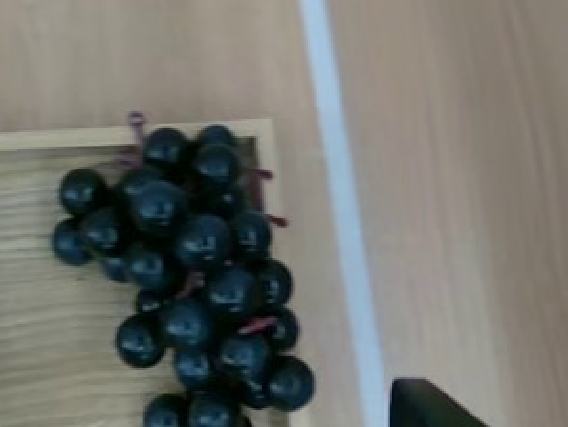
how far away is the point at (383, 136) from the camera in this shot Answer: 36.5 cm
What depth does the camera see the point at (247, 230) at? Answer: 28.1 cm
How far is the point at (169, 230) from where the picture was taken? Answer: 27.1 cm
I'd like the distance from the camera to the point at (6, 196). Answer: 31.7 cm
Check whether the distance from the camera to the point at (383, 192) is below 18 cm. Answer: Nope
